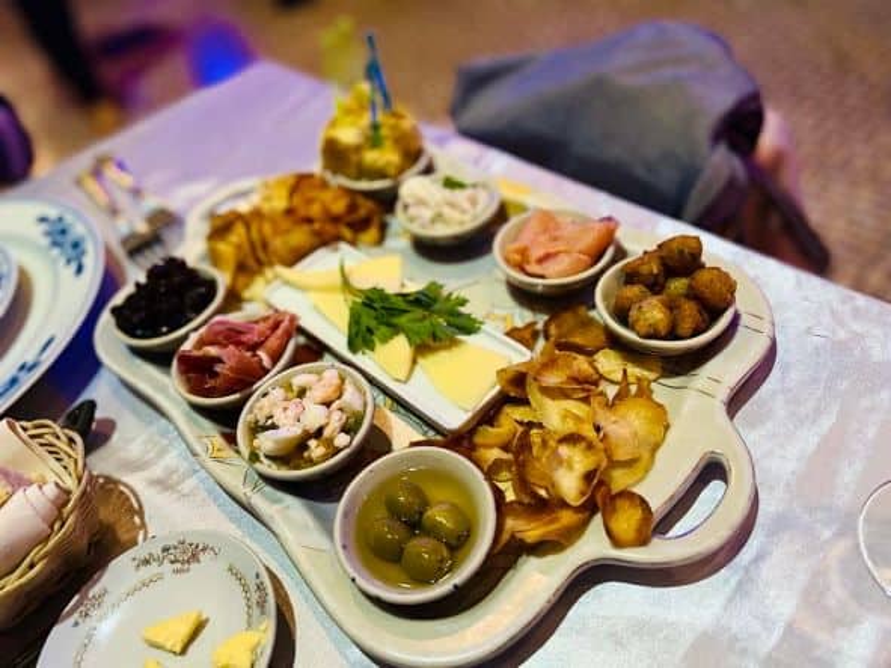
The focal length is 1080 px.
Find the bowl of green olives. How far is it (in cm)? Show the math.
Location: (415, 525)
Edge pixels: (350, 578), (481, 472)
Apparent span = √((481 - 350)² + (578 - 472)²) = 169 px
True span ≈ 8.4 cm
Depth = focal length × true span / apparent span = 1080 × 8.4 / 169 = 53.7 cm
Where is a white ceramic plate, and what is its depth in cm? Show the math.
Location: (365, 362)
Edge pixels: (278, 281), (489, 407)
Apparent span = √((489 - 278)² + (407 - 281)²) = 246 px
True span ≈ 14.2 cm
Depth = focal length × true span / apparent span = 1080 × 14.2 / 246 = 62.3 cm
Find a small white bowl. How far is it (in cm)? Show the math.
Location: (388, 472)
Edge pixels: (345, 570), (481, 474)
Apparent span = √((481 - 345)² + (570 - 474)²) = 166 px
True span ≈ 8.3 cm
Depth = focal length × true span / apparent span = 1080 × 8.3 / 166 = 54.0 cm
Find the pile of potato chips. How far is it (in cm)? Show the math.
Location: (570, 436)
Edge pixels: (555, 542), (585, 309)
Apparent span = √((585 - 555)² + (542 - 309)²) = 235 px
True span ≈ 12.1 cm
Depth = focal length × true span / apparent span = 1080 × 12.1 / 235 = 55.6 cm
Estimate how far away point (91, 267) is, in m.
0.726
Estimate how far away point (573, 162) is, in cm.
85.0
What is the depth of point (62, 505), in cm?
54.2
